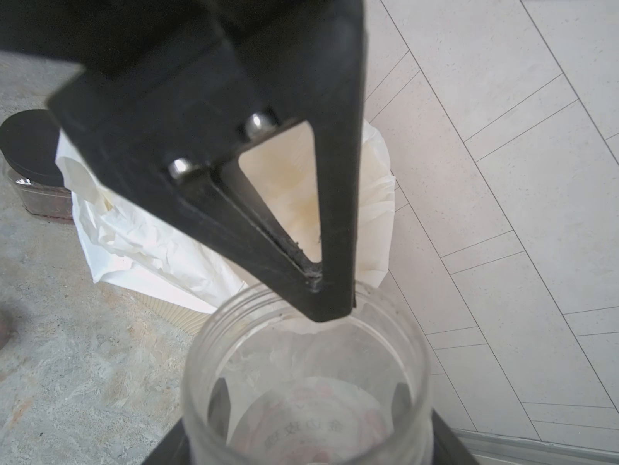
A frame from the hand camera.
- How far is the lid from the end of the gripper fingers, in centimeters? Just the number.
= 41.0
